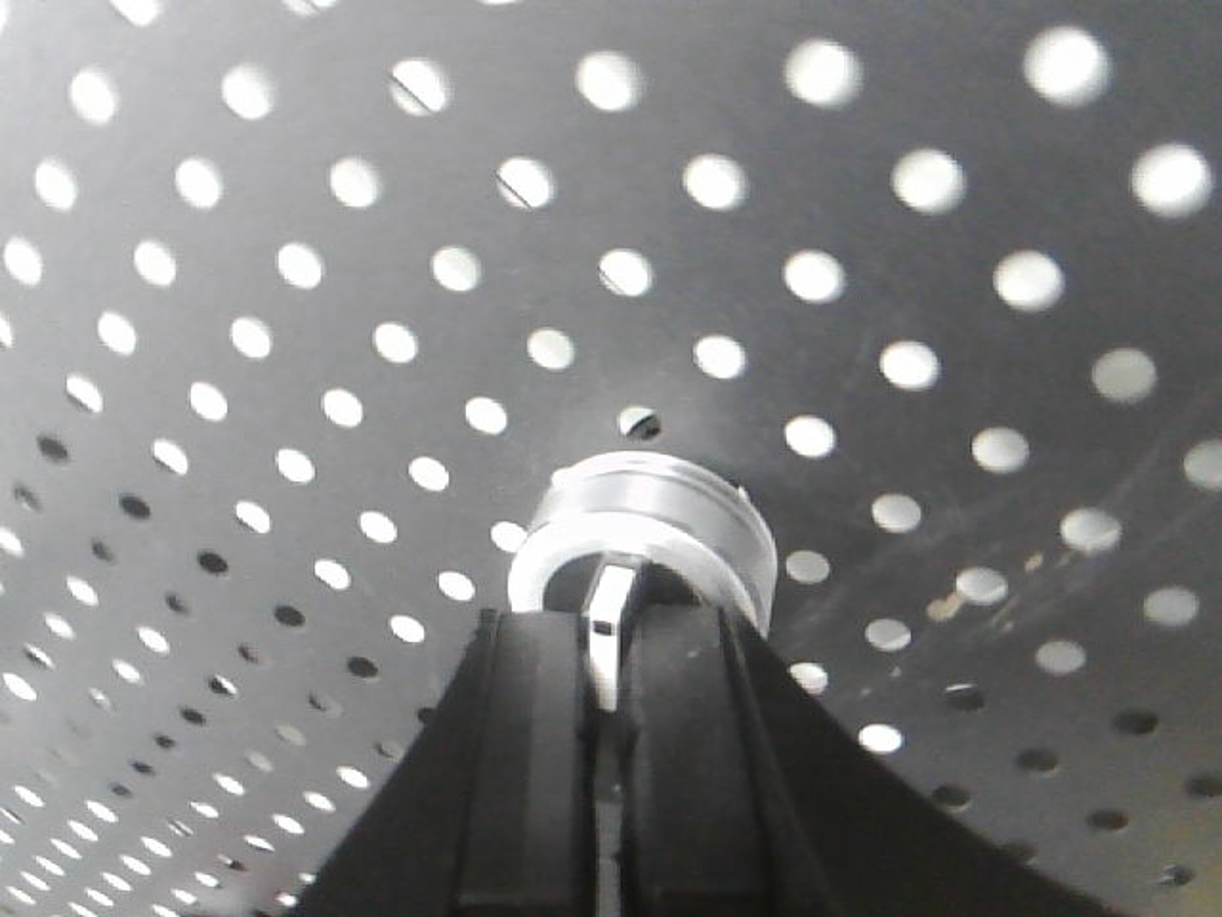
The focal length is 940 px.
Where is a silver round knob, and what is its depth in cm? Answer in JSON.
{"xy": [661, 522], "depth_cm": 12.2}
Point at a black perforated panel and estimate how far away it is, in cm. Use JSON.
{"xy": [287, 287], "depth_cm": 13.7}
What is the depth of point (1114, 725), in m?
0.14
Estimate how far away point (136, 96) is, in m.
0.13
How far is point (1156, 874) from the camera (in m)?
0.16
